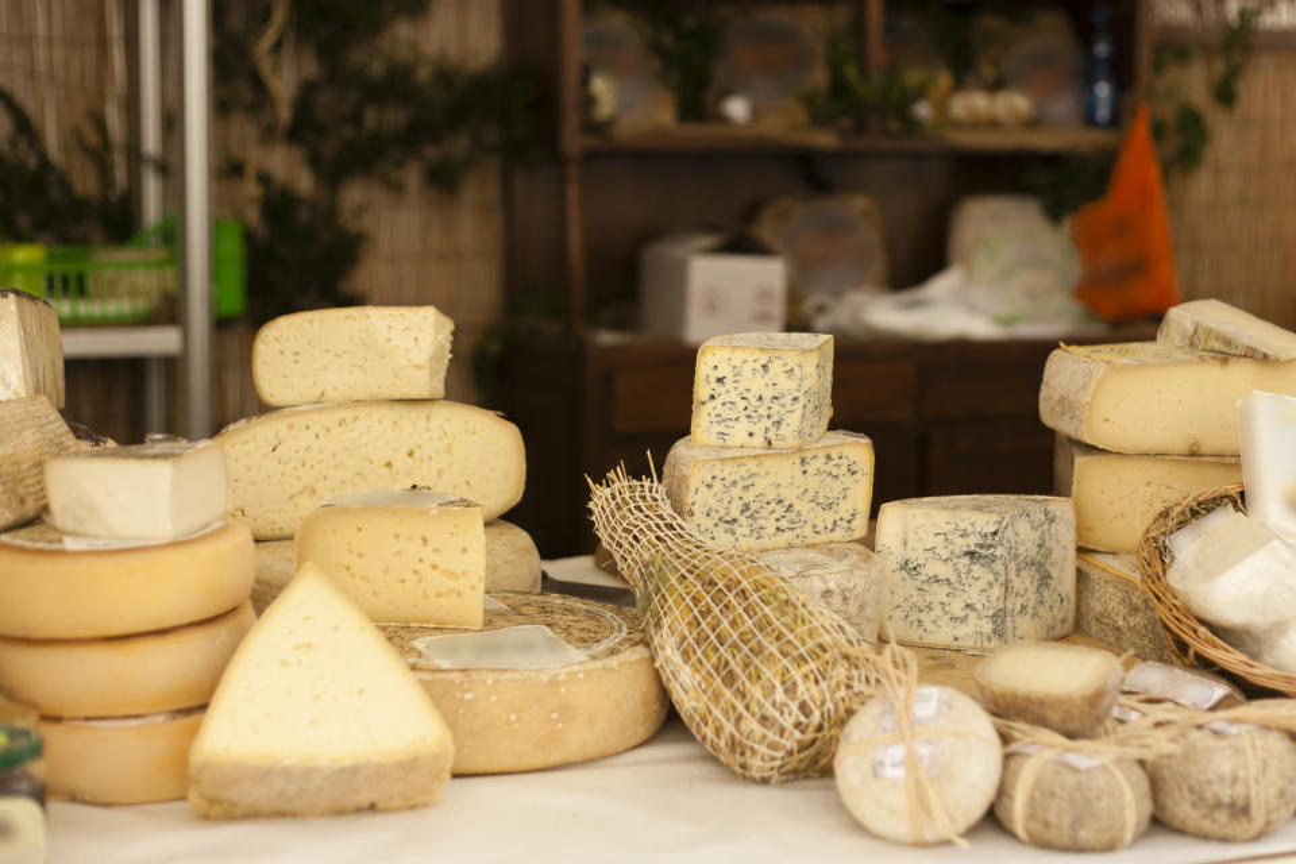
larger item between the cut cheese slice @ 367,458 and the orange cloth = orange cloth
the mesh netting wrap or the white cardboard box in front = mesh netting wrap
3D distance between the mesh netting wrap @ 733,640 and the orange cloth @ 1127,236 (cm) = 246
